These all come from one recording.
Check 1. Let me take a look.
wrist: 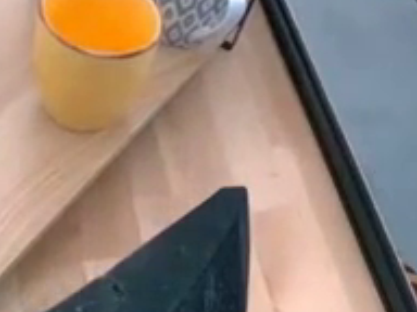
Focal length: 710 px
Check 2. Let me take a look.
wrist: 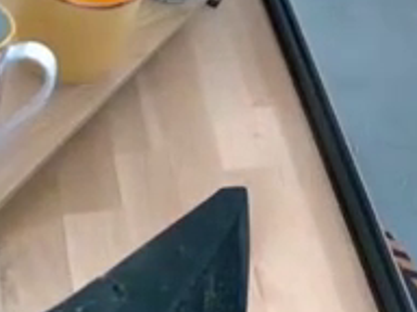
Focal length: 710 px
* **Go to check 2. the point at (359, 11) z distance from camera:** 2024 mm
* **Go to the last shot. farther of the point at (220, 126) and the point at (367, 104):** the point at (367, 104)
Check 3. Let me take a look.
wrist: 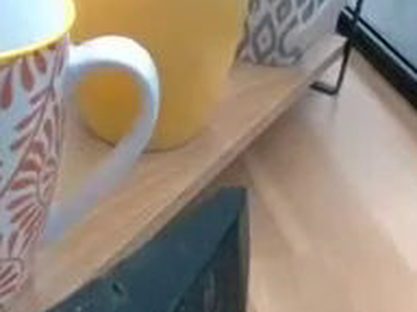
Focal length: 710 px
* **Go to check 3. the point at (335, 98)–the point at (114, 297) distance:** 463 mm
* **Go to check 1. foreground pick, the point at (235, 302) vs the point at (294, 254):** the point at (235, 302)
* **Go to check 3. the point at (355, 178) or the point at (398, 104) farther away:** the point at (398, 104)
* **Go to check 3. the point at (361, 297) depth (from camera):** 344 mm
